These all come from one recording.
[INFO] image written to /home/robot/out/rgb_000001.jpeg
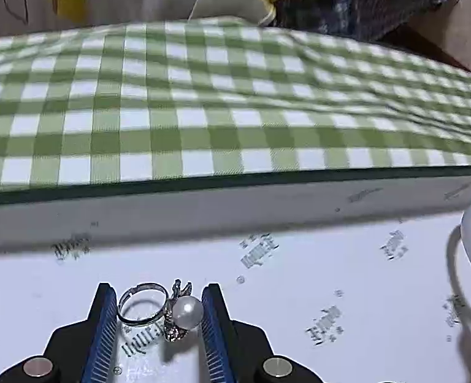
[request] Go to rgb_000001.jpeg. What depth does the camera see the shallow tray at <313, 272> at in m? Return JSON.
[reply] {"answer_m": 0.16}
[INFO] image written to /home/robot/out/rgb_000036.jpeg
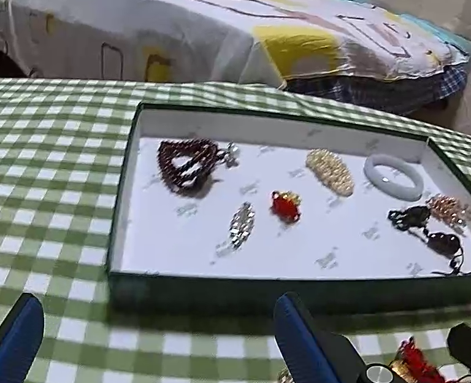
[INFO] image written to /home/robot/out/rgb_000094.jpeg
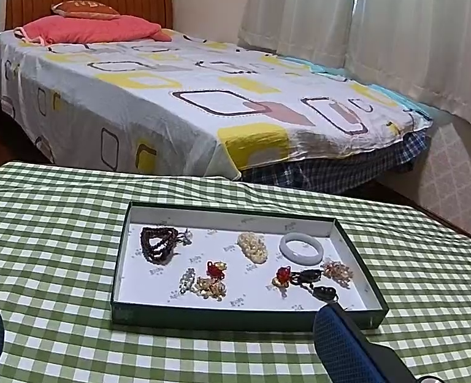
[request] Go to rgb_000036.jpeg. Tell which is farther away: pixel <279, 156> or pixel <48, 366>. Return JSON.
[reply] {"answer": "pixel <279, 156>"}
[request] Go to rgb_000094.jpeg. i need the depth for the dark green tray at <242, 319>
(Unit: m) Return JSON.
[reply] {"answer_m": 0.39}
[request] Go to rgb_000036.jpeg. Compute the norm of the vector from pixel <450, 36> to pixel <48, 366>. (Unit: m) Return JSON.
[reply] {"answer_m": 1.85}
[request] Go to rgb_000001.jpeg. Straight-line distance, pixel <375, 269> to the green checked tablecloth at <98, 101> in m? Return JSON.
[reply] {"answer_m": 0.16}
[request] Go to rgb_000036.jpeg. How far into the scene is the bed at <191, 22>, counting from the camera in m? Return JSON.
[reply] {"answer_m": 0.62}
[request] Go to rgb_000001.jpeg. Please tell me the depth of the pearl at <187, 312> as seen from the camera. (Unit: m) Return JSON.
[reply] {"answer_m": 0.12}
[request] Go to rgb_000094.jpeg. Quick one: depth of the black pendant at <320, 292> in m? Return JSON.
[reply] {"answer_m": 0.48}
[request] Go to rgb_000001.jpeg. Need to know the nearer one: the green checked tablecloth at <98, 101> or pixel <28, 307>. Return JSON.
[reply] {"answer": "pixel <28, 307>"}
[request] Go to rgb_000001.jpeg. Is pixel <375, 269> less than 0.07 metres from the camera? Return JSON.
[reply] {"answer": false}
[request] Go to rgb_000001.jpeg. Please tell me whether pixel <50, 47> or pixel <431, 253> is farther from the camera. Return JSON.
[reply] {"answer": "pixel <50, 47>"}
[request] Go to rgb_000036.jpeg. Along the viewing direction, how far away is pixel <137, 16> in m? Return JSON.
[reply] {"answer_m": 0.71}
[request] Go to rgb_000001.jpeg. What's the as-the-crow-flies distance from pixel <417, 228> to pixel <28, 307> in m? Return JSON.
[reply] {"answer_m": 0.19}
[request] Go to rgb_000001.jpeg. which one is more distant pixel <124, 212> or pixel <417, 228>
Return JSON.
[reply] {"answer": "pixel <417, 228>"}
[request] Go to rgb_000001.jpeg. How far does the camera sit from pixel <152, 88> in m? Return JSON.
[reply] {"answer_m": 0.21}
